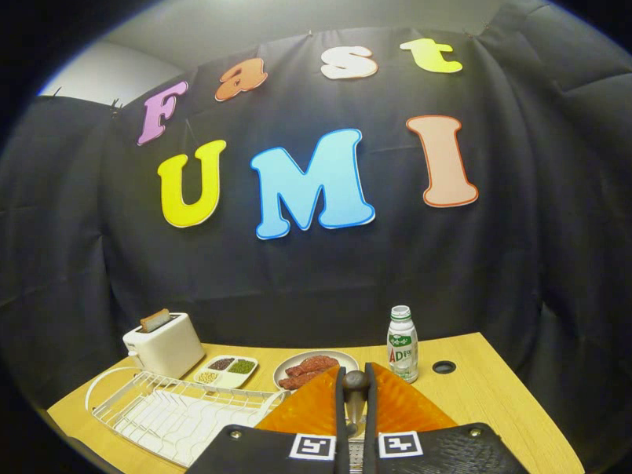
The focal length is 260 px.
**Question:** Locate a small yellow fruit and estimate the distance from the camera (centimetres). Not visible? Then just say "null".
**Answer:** null

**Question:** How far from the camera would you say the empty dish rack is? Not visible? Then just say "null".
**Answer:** 34.9cm.

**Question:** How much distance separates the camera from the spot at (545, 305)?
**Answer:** 49.0cm.

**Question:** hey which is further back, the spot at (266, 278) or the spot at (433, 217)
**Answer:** The spot at (266, 278).

